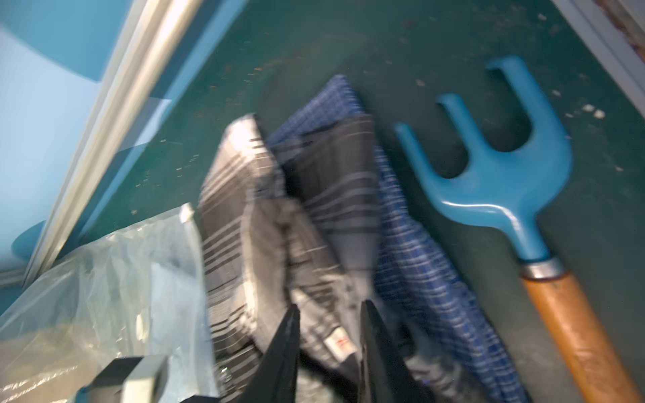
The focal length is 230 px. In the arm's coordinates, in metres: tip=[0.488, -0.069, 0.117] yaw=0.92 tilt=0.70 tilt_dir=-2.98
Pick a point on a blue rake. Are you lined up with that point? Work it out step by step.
Blue rake: at (506, 174)
Going straight down, the gripper lands at: (384, 274)
Error right in the picture ≈ 0.066 m
Error up in the picture ≈ 0.062 m
Picture right, in the arm's axes = (cos(yaw), sin(yaw)) = (cos(0.92), sin(0.92)) = (0.606, 0.796)
Picture up, in the arm's axes = (-sin(yaw), cos(yaw)) = (-0.796, 0.606)
Move = error right × picture right + error up × picture up = 0.066 × (0.606, 0.796) + 0.062 × (-0.796, 0.606) = (-0.009, 0.090) m
Goal = tip + move = (0.488, -0.069) + (-0.009, 0.090) = (0.479, 0.021) m
Distance to move = √((-0.009)² + 0.090²) = 0.090 m
Lined up (within 0.02 m)? 0.090 ≥ 0.02, so no
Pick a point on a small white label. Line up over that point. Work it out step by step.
Small white label: at (340, 344)
Going straight down, the gripper lands at: (384, 274)
Error right in the picture ≈ -0.015 m
Error up in the picture ≈ -0.032 m
Picture right, in the arm's axes = (cos(yaw), sin(yaw)) = (cos(0.92), sin(0.92)) = (0.606, 0.796)
Picture up, in the arm's axes = (-sin(yaw), cos(yaw)) = (-0.796, 0.606)
Move = error right × picture right + error up × picture up = -0.015 × (0.606, 0.796) + (-0.032) × (-0.796, 0.606) = (0.016, -0.031) m
Goal = tip + move = (0.488, -0.069) + (0.016, -0.031) = (0.504, -0.100) m
Distance to move = √(0.016² + (-0.031)²) = 0.035 m
Already lined up (within 0.02 m)? 0.035 ≥ 0.02, so no
